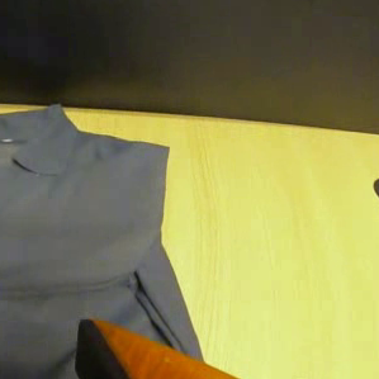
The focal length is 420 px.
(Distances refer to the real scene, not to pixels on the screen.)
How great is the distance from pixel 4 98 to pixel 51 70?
0.374 ft

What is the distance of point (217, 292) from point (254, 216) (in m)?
0.131

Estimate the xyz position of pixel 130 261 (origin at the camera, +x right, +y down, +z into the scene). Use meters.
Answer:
(-0.056, 0.081, 0.402)

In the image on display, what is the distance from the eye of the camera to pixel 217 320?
0.402 m

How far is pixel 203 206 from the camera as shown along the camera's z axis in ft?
1.683

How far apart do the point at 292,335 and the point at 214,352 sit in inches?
3.56

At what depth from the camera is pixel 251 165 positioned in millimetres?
587

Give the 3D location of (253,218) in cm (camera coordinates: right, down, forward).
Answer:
(8.3, 4.0, 51.3)

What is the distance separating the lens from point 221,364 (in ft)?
1.206

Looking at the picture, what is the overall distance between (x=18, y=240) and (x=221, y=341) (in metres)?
0.247

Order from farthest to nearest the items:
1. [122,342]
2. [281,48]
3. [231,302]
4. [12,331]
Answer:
[281,48] → [231,302] → [12,331] → [122,342]

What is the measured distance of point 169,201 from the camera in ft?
1.669

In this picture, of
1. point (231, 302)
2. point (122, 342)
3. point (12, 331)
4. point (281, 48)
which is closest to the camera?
point (122, 342)

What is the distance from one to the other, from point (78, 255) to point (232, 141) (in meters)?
0.322

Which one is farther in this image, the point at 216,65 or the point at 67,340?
the point at 216,65

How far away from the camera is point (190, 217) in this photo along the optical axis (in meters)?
0.495

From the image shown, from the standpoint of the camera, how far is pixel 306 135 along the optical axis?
2.178 ft

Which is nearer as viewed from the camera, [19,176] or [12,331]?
[12,331]

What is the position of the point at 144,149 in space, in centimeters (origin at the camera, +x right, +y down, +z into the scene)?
(-5.8, -5.9, 53.2)

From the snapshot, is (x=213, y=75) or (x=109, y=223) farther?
(x=213, y=75)

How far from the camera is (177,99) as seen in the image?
23.55 inches

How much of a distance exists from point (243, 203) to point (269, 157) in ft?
0.376

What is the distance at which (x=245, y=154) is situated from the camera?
0.603 meters
